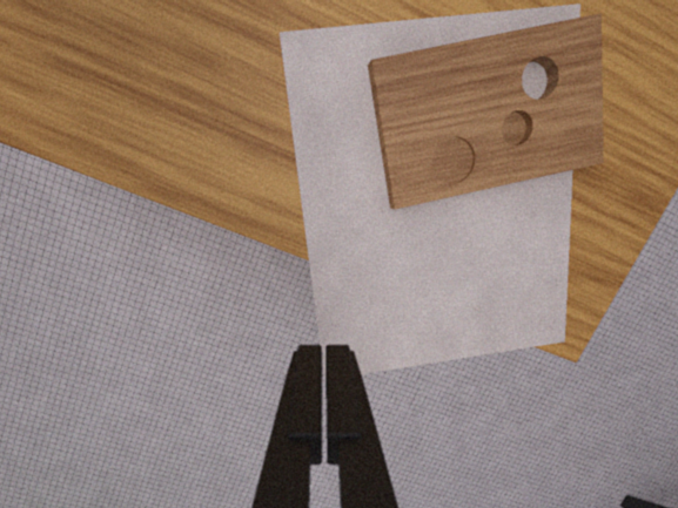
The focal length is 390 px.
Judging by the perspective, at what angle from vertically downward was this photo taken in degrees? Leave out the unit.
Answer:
13
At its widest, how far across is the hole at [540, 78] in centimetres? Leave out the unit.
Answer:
4
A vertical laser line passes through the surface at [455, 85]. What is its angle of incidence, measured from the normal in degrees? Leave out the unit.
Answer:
0
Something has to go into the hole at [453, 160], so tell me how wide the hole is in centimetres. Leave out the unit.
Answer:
4
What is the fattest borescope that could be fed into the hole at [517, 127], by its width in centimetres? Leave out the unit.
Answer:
3
